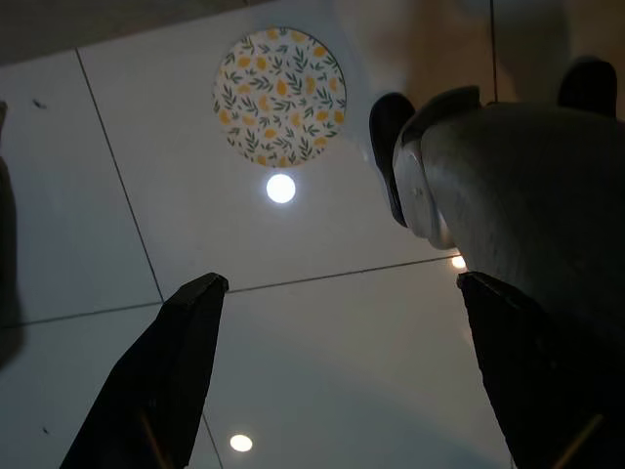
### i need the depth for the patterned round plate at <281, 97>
Approximately 59.0 cm.

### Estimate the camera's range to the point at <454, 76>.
Approximately 57.2 cm.

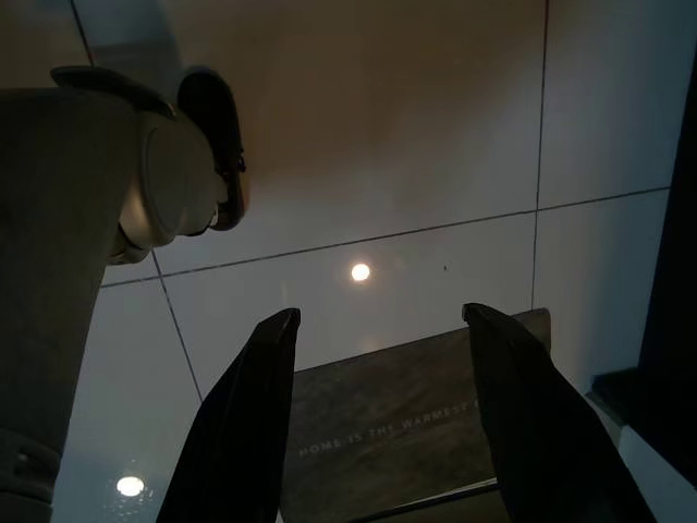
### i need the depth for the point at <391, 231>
Approximately 64.1 cm.

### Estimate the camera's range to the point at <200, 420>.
Approximately 7.3 cm.

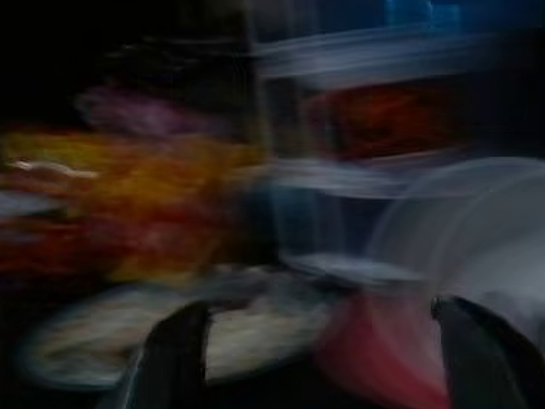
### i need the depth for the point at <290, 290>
Approximately 49.9 cm.

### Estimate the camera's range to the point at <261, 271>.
Approximately 52.3 cm.

